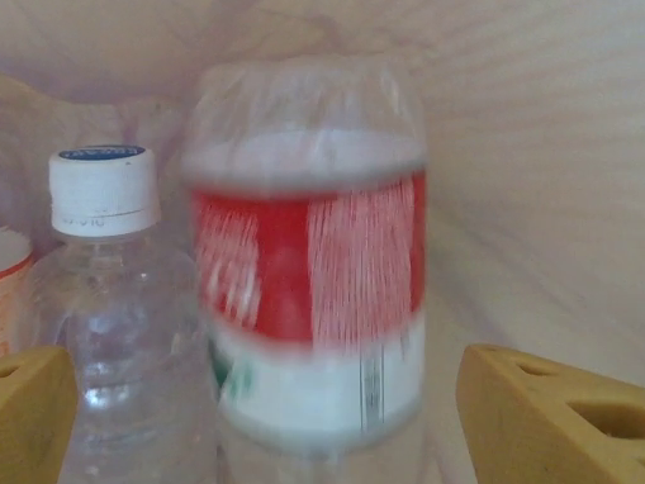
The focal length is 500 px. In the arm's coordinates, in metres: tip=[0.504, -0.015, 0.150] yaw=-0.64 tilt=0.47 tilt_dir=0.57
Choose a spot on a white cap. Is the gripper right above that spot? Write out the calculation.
White cap: at (104, 197)
Where the gripper would land: (246, 327)
Error right in the picture ≈ -0.035 m
Error up in the picture ≈ 0.031 m
Picture right, in the arm's axes = (cos(yaw), sin(yaw)) = (cos(-0.64), sin(-0.64)) = (0.802, -0.597)
Picture up, in the arm's axes = (-sin(yaw), cos(yaw)) = (0.597, 0.802)
Move = error right × picture right + error up × picture up = -0.035 × (0.802, -0.597) + 0.031 × (0.597, 0.802) = (-0.010, 0.046) m
New position = tip + move = (0.504, -0.015) + (-0.010, 0.046) = (0.494, 0.031) m
Distance to move = √((-0.010)² + 0.046²) = 0.047 m
Lined up (within 0.02 m)? 0.047 ≥ 0.02, so no
